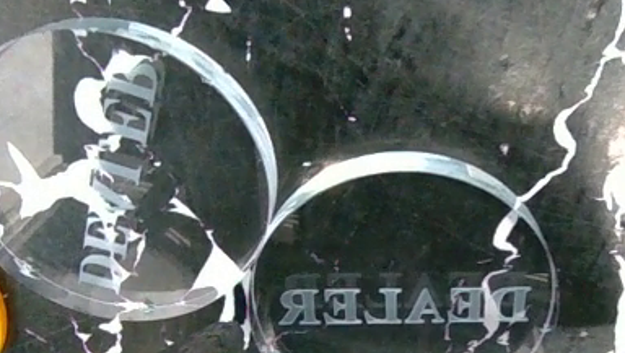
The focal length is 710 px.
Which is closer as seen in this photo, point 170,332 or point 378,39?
point 378,39

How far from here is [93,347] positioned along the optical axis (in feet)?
0.532

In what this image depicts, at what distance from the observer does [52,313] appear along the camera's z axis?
0.160 meters

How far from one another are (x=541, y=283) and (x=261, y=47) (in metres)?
0.074

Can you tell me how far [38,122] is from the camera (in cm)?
14.1

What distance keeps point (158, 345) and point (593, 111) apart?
4.12 inches

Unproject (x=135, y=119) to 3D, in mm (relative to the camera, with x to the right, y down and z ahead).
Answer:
(-31, -10, 139)

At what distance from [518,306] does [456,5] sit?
0.065m

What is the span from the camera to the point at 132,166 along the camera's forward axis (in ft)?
0.468

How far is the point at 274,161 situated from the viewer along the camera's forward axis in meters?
0.140

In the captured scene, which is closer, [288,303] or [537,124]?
[537,124]

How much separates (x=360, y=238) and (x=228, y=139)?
0.105 feet

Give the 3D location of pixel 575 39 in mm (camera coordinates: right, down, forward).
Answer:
(47, -25, 124)

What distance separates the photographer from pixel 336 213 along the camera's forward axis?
0.142 meters

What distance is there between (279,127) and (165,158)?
2.3cm

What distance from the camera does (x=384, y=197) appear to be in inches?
5.50

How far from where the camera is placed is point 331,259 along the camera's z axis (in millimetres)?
147

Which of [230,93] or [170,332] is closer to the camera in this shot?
[230,93]

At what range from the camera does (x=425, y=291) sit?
147 millimetres

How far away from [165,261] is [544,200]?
78 millimetres

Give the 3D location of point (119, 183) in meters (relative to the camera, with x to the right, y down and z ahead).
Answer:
(-0.036, 0.002, 0.145)
